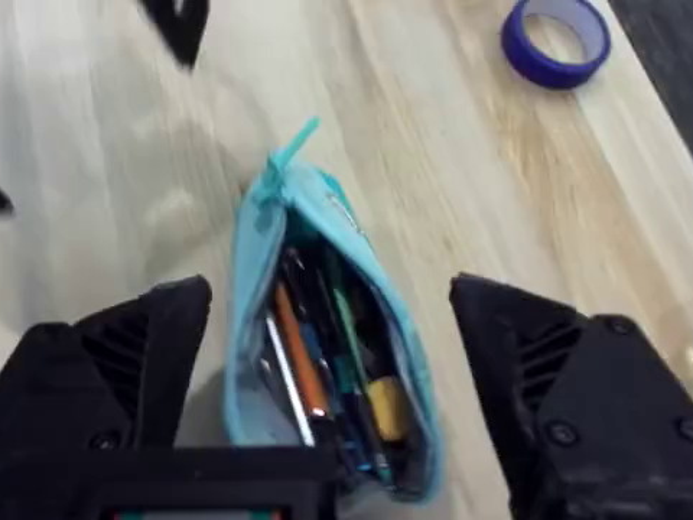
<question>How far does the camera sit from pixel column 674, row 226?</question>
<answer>around 45.9 cm</answer>
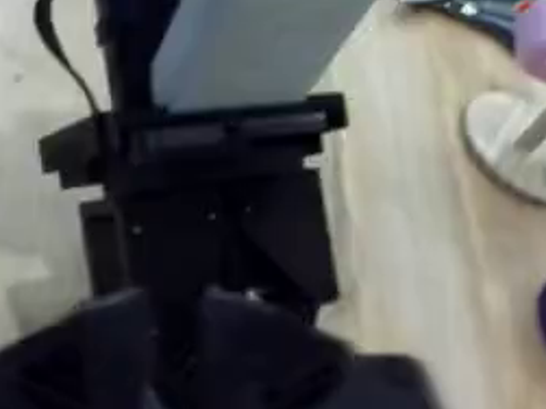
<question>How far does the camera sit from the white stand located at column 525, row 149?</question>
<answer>around 60.8 cm</answer>
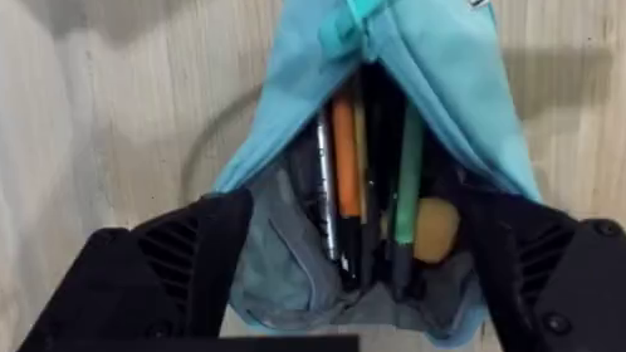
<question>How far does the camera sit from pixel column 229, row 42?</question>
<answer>around 26.0 cm</answer>
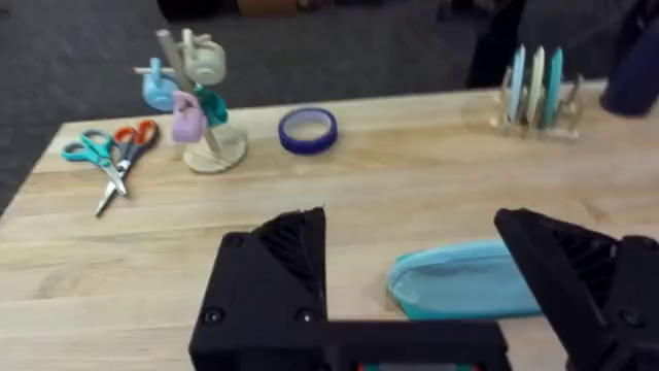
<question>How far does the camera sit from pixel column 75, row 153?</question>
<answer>around 63.2 cm</answer>
